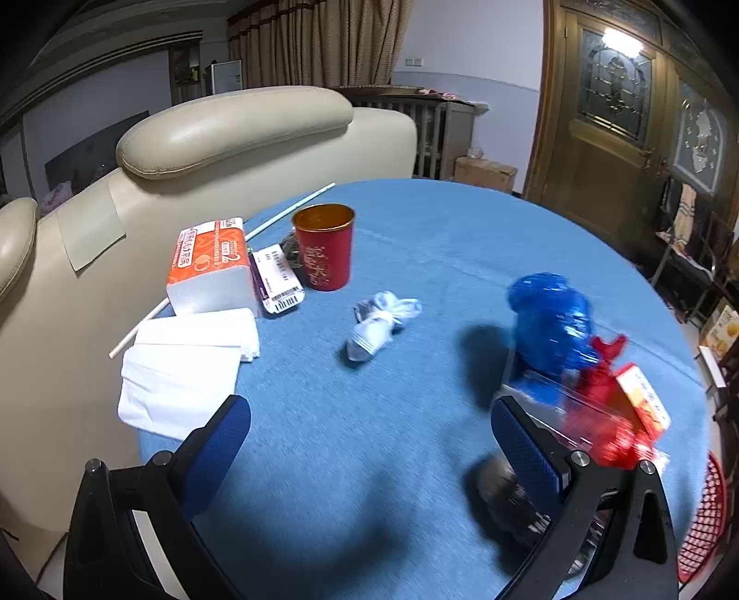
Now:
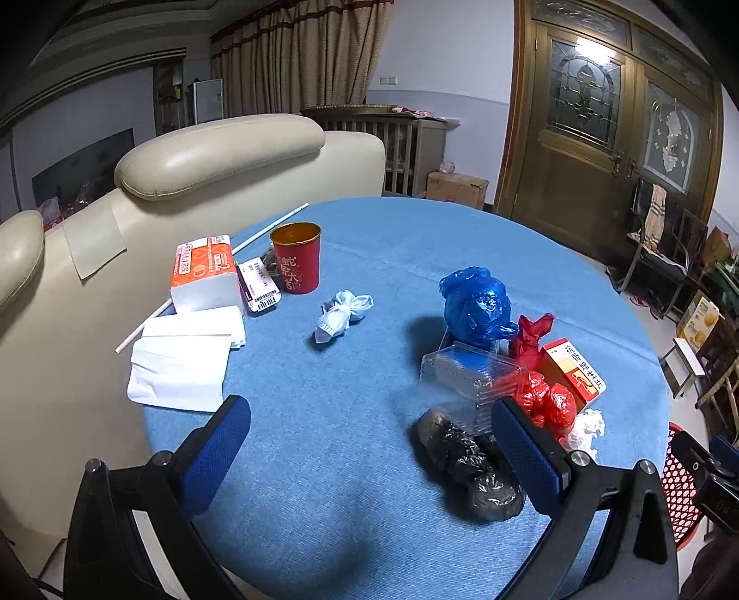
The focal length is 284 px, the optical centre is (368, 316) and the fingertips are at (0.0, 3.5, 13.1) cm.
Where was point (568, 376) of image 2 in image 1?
[637, 410]
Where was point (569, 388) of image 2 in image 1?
[637, 424]
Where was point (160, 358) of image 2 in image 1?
[153, 374]
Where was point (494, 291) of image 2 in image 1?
[581, 310]
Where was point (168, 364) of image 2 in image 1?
[163, 381]
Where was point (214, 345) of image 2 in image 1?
[219, 359]
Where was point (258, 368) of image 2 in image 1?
[274, 388]
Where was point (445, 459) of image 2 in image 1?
[512, 522]
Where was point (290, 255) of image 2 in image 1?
[317, 244]
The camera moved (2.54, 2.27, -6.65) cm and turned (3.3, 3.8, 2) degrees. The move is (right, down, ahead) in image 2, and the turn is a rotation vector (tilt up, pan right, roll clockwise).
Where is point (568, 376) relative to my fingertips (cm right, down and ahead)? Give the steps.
Same point in image 1: (637, 410)
Lens distortion: too large to triangulate
Depth by eye: about 22.7 cm
Right of the camera: about 20.0 cm
Down from the camera: about 5.9 cm
From the fingertips = (right, down, depth) - fingertips = (20.0, 5.9, 22.7) - (0.0, 3.5, 13.1) = (20.0, 2.4, 9.6) cm
Between the fingers? no
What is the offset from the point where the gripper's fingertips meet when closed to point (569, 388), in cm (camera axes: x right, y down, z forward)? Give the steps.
Same point in image 1: (637, 424)
Lens distortion: too large to triangulate
Depth by eye: about 22.4 cm
Right of the camera: about 20.0 cm
Down from the camera: about 7.1 cm
From the fingertips = (right, down, depth) - fingertips = (20.0, 7.1, 22.4) - (0.0, 3.5, 13.1) = (20.0, 3.6, 9.3) cm
Between the fingers? no
